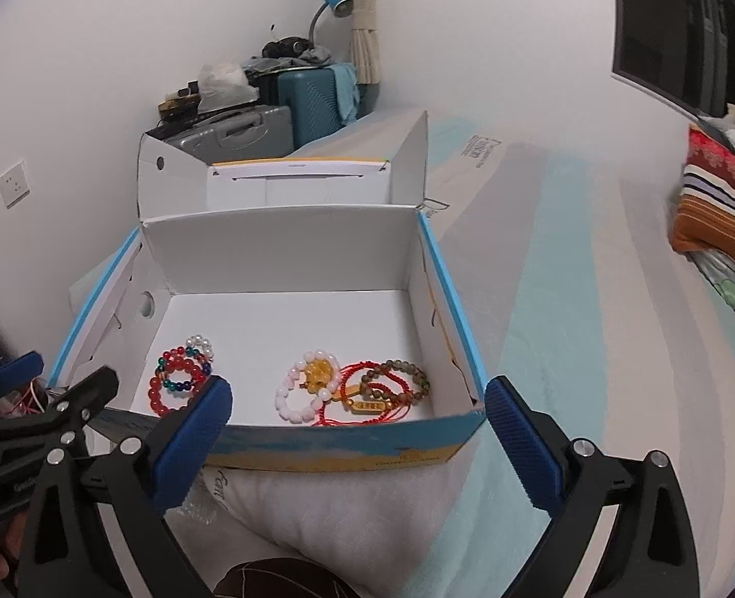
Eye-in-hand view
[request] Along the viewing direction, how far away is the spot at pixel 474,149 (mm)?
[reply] 899 mm.
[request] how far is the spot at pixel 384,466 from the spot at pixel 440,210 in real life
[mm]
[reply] 498 mm.
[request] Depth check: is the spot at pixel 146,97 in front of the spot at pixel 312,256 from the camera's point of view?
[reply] Nope.
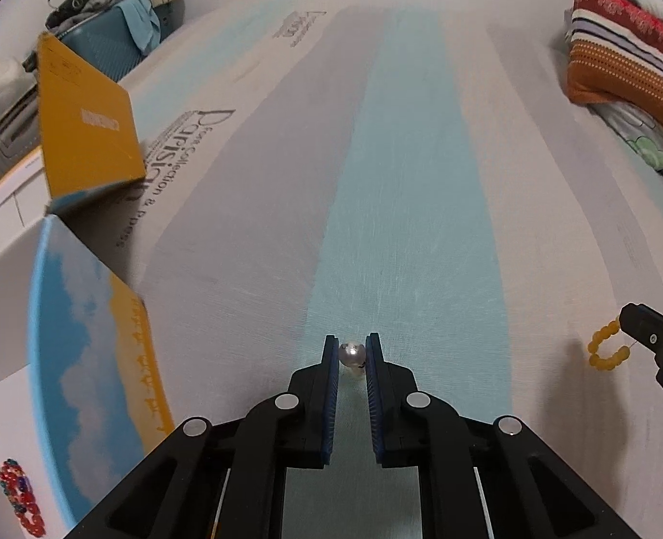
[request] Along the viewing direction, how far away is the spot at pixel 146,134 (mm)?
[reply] 354 mm.
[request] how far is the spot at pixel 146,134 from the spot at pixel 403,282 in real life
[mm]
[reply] 423 mm.
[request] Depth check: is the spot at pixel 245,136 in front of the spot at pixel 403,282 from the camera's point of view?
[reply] Nope.
